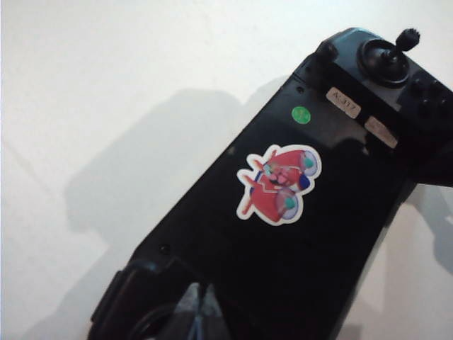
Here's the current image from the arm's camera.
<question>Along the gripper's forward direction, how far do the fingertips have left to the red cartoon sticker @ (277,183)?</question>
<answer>About 5.6 cm</answer>
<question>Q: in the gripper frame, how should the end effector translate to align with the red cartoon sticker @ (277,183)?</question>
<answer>2.9 cm right, 0.6 cm up</answer>
